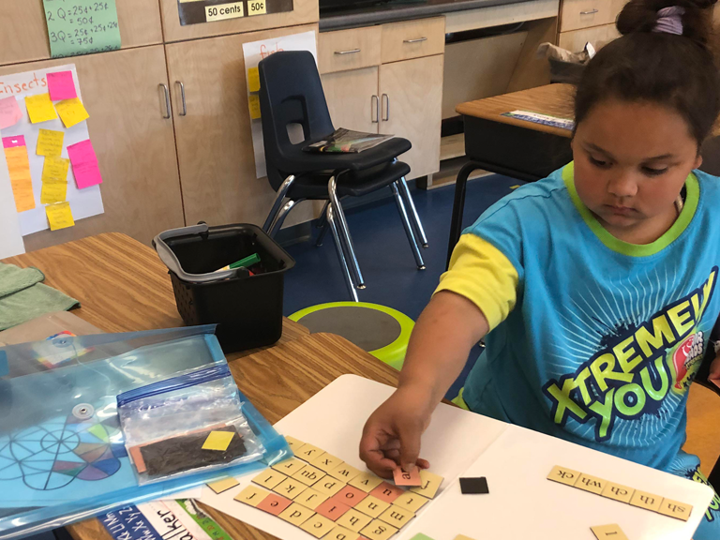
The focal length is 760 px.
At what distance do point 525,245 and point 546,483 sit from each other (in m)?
0.29

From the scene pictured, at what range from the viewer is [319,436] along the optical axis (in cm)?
80

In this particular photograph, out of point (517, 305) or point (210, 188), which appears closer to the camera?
point (517, 305)

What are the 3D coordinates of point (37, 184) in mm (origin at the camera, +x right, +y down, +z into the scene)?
(-993, -264, 2374)

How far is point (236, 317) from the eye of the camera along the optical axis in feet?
3.24

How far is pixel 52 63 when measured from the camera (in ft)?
7.47

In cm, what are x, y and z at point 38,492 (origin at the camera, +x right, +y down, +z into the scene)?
(-30, 21, 73)

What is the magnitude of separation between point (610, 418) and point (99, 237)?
3.02 feet

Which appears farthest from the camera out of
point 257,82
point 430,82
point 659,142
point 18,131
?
point 430,82

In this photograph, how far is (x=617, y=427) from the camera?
936mm

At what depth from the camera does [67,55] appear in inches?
90.4

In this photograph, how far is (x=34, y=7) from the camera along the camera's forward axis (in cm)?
219

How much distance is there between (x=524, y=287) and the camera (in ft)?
2.96

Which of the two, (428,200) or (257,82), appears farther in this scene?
(428,200)

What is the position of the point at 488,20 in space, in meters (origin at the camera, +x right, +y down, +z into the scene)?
(0.60, -1.17, 3.54)

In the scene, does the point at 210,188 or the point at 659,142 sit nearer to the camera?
the point at 659,142

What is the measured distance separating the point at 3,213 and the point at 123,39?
75 centimetres

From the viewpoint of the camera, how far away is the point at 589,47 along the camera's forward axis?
9.72ft

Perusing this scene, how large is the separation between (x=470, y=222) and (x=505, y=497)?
264cm

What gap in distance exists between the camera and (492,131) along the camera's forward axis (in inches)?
86.0

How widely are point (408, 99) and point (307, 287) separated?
1.07 meters

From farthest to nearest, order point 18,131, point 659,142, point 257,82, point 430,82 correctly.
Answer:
point 430,82 > point 257,82 > point 18,131 > point 659,142

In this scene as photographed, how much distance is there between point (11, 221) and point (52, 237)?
50cm
